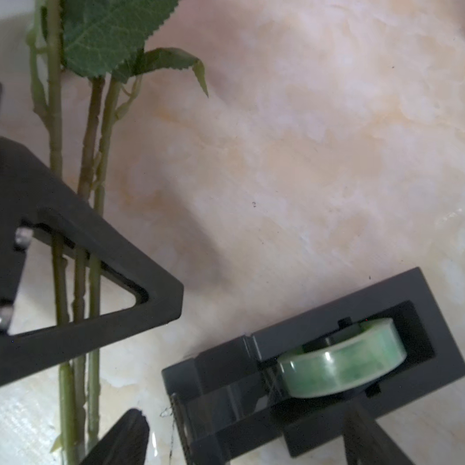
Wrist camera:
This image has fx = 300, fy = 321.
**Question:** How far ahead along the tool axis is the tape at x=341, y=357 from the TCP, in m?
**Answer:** 0.016 meters more.

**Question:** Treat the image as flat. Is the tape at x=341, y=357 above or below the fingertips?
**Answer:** The tape at x=341, y=357 appears above the fingertips in the image.

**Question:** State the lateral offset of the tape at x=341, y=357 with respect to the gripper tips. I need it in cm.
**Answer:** 3.4 centimeters to the right or so.

